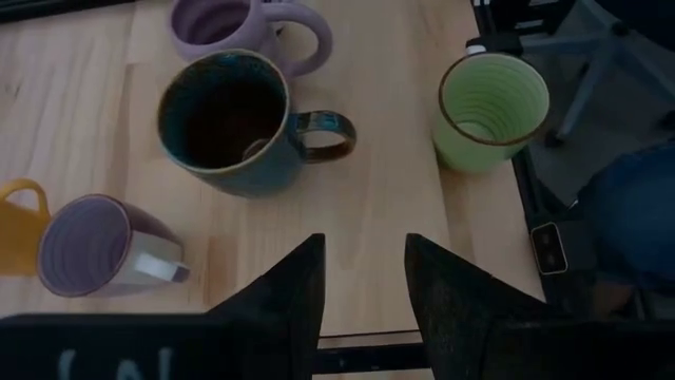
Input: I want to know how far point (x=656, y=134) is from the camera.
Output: 114.1cm
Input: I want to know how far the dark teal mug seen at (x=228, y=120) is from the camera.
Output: 29.5cm
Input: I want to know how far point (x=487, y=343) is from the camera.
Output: 6.1cm
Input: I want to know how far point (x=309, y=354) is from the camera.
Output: 7.7cm
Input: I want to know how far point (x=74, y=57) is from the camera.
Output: 49.1cm
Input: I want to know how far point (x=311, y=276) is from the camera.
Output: 7.6cm
